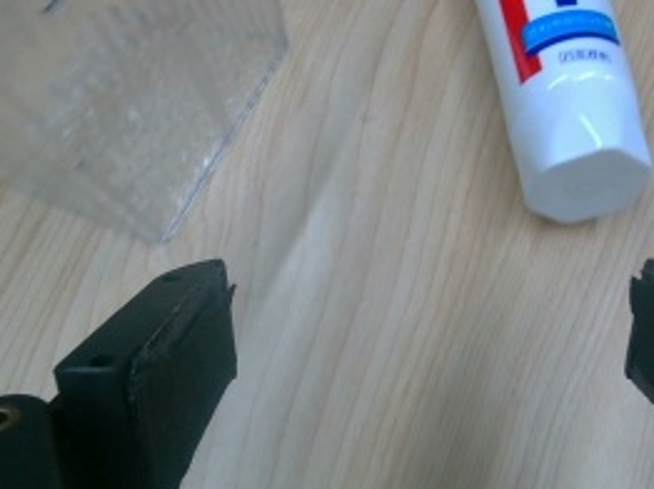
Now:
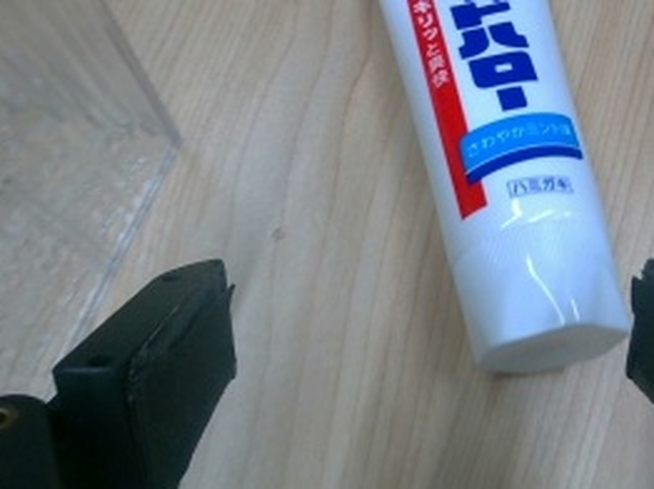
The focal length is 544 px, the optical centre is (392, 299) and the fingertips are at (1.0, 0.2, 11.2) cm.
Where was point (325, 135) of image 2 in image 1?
[407, 45]
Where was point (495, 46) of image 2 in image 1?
out of view
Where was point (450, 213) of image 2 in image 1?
[511, 81]
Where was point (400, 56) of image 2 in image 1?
out of view
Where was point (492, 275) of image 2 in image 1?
[543, 120]
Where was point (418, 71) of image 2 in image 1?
out of view
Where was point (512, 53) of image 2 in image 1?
out of view
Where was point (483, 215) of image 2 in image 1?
[538, 78]
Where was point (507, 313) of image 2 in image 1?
[554, 144]
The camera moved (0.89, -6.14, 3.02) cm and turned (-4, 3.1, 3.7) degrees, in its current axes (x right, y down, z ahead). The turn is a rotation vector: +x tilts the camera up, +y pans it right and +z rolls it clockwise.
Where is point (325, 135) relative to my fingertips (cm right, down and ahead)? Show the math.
Same point in image 1: (407, 45)
Lens distortion: small
With the camera's turn undone = (407, 45) rotated by (4, -3.1, -3.7) degrees = (359, -3)
Parallax in y = -3 − 135 = -138 px
Pixels from centre = -3 − 299 = -302 px
Depth = (focal length × move down − pixels from centre × move ahead) / parallax = (544 × (-6.14) − (-302) × 3.02) / (-138) = (-3340.16 − (-912.04)) / (-138) = -2428.12 / (-138) = 17.6 cm
Right of the camera = (x − centre x) × depth / focal length = (325 − 392) × 17.6 / 544 = -2.2 cm
Down from the camera = (y − centre y) × depth / focal length = (135 − 299) × 17.6 / 544 = -5.3 cm
Offset = (right, down, depth) − fingertips = (-2.2, -5.3, 17.6) − (1.0, 0.2, 11.2) = (-3.2, -5.5, 6.4) cm
If I closed now, would that point be between the fingertips? no
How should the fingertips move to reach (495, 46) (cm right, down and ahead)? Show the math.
Same point in image 1: out of view, so can't triangulate
Depth ≈ 15.0 cm
Right of the camera = (x − centre x) × depth / focal length = (495 − 392) × 15.0 / 544 = 2.8 cm
Down from the camera = (y − centre y) × depth / focal length = (46 − 299) × 15.0 / 544 = -7.0 cm
Offset = (right, down, depth) − fingertips = (2.8, -7.0, 15.0) − (1.0, 0.2, 11.2) = (1.8, -7.2, 3.8) cm
If I closed now, would that point be between the fingertips? no
